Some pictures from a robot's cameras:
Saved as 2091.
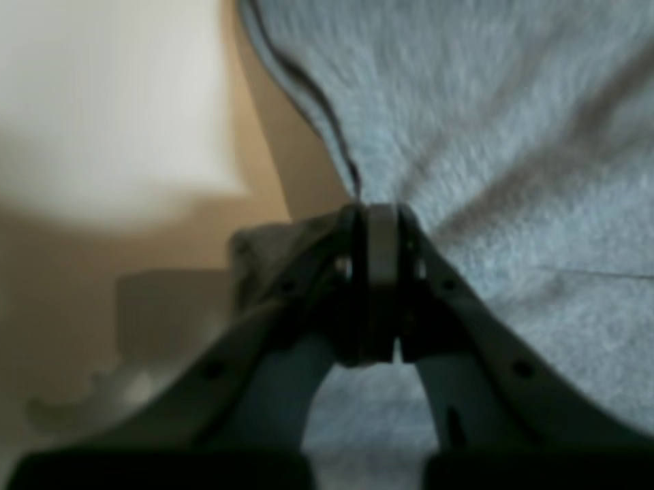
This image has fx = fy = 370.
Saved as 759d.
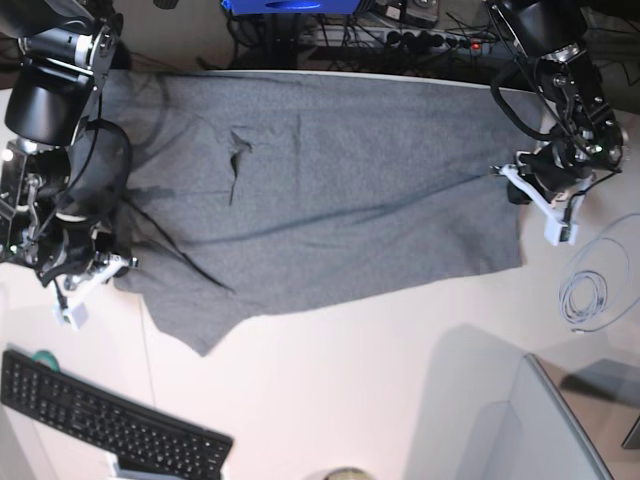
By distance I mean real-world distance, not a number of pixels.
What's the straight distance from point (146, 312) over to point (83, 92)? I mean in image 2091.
92 millimetres

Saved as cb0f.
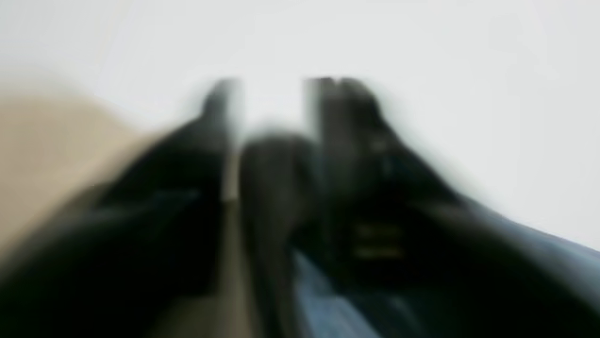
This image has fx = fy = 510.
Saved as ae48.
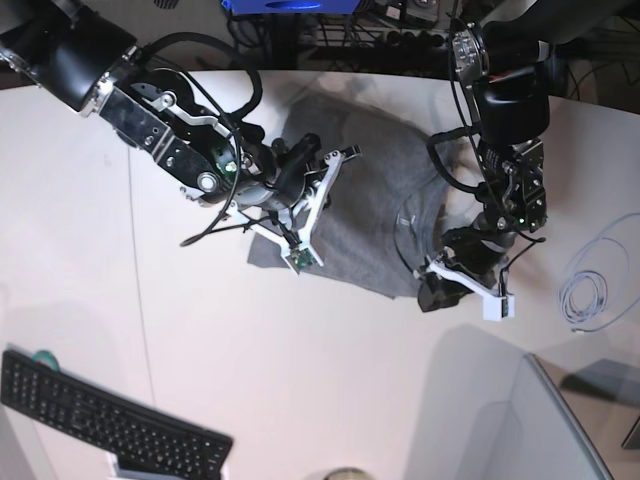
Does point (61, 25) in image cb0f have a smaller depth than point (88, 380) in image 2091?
Yes

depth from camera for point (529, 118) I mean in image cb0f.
234 millimetres

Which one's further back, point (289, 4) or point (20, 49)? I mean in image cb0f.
Point (289, 4)

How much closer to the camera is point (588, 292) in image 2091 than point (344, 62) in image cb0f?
40 millimetres

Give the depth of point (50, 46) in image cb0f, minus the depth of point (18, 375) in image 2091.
-31 millimetres

